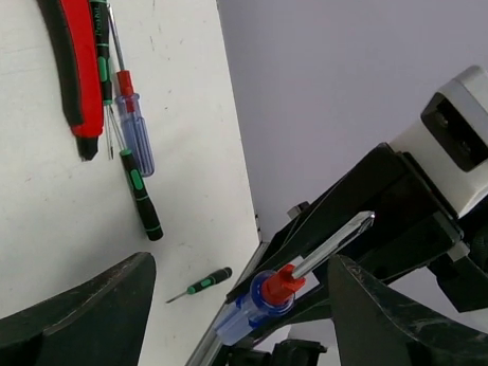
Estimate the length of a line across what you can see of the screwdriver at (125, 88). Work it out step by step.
Real size ≈ 15.5 cm
Edge pixels: (108, 7), (144, 176)
Apparent size = √((144 − 108)² + (176 − 7)²) = 173 px
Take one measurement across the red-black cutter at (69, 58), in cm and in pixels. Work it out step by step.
Real size ≈ 3.1 cm
Edge pixels: (56, 61), (95, 53)
Apparent size = √((95 − 56)² + (61 − 53)²) = 40 px
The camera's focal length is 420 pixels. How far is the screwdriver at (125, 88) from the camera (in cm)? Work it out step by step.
Depth = focal length × real size ÷ apparent size = 420 × 15.5 ÷ 173 = 37.6 cm
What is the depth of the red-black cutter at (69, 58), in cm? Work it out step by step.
Depth = focal length × real size ÷ apparent size = 420 × 3.1 ÷ 40 = 32.5 cm
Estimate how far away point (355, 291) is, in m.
0.109
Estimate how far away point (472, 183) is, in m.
0.226
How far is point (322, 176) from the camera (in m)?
0.738
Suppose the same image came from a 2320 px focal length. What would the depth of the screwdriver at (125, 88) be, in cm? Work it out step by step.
Depth = focal length × real size ÷ apparent size = 2320 × 15.5 ÷ 173 = 207.9 cm
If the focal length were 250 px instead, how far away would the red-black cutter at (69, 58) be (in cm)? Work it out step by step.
Depth = focal length × real size ÷ apparent size = 250 × 3.1 ÷ 40 = 19.4 cm
